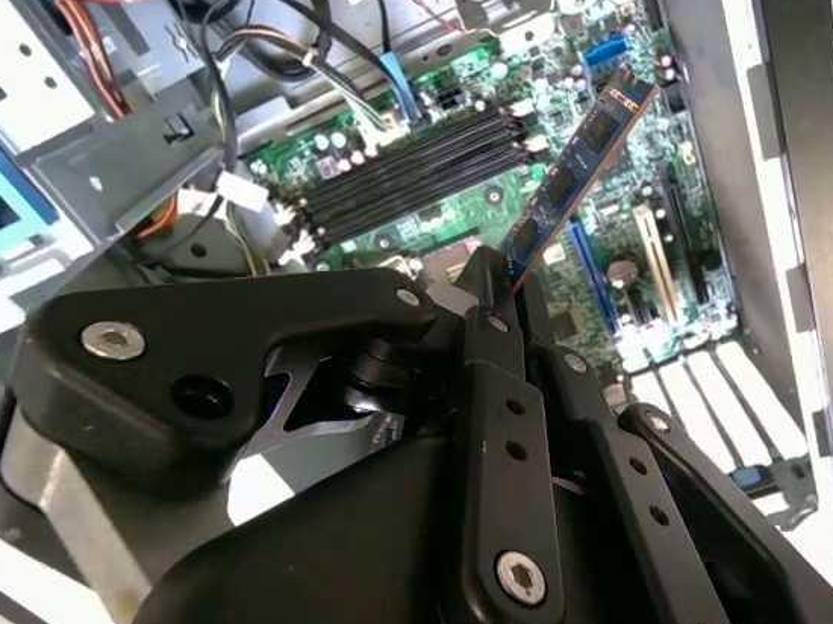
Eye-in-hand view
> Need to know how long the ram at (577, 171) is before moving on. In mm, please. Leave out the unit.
52
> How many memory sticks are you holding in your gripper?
I am holding one memory stick.
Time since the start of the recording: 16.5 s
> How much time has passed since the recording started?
16.5 seconds
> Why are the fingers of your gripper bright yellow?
They aren't yellow; the gripper's fingers are black.
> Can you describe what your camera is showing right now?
A black robotic gripper is holding a blue memory module over the green circuit board inside an open computer case, with cables and slots around it.
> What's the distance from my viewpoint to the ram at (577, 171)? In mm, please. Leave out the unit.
144
